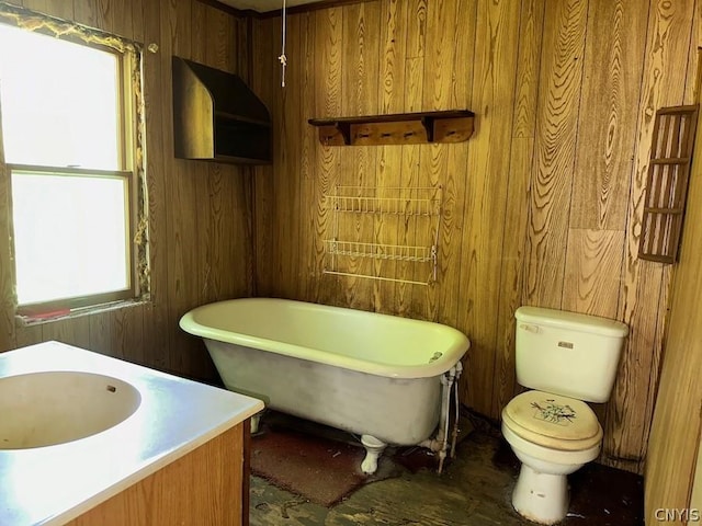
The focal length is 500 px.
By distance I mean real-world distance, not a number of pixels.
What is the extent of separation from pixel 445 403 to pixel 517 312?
57 centimetres

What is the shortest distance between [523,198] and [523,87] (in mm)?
564

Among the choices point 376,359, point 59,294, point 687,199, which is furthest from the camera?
point 376,359

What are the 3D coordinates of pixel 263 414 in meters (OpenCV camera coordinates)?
(-0.50, 0.87, 2.86)

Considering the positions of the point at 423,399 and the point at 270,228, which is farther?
the point at 270,228

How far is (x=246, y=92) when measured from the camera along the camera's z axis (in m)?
3.12

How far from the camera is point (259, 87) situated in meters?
3.33

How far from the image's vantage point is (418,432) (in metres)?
2.31

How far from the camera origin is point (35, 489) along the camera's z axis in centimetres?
90

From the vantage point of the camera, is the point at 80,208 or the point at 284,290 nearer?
the point at 80,208

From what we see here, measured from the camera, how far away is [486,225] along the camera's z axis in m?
2.70

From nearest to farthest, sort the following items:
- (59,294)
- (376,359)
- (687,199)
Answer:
1. (687,199)
2. (59,294)
3. (376,359)

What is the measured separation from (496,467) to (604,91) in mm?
1880

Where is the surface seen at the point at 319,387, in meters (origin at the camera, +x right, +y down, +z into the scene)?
(-0.15, 0.60, 2.42)

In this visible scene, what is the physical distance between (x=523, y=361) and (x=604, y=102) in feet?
4.24

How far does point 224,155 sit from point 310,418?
1.53m

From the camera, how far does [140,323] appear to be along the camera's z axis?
9.12 feet

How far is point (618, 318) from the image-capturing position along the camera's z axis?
242cm

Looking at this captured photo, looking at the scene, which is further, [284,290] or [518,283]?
[284,290]

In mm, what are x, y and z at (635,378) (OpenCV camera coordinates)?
(1362, 554, 2398)

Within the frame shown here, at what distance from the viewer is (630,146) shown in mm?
2336

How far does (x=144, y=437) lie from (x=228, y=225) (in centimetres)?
232

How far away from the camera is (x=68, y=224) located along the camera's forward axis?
2.48 m
